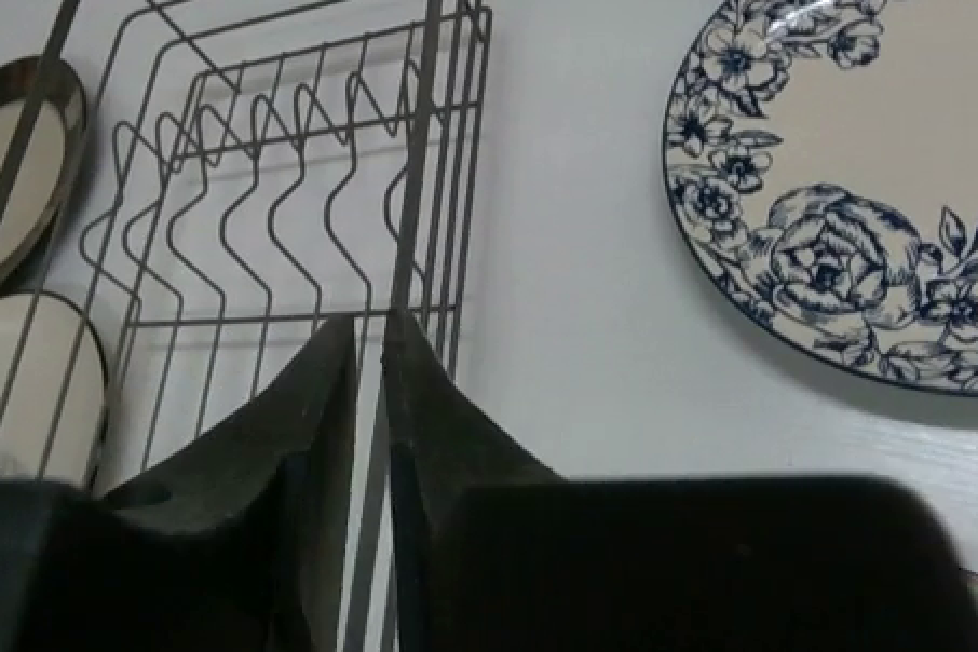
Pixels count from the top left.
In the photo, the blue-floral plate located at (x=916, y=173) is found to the right of the gripper.
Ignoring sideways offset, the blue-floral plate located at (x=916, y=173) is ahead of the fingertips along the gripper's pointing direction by 14 centimetres.
